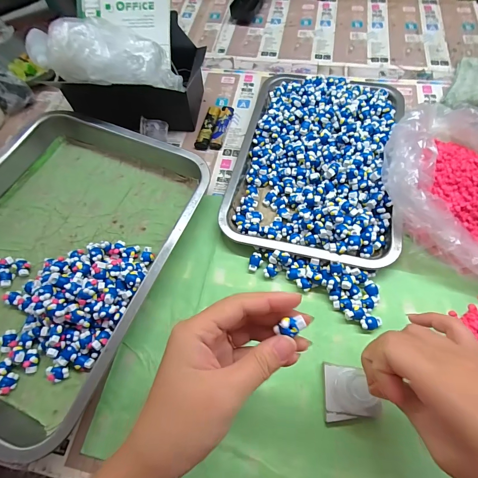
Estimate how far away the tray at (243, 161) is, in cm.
39.5
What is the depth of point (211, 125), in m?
0.445
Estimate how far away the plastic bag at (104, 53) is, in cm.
39.4
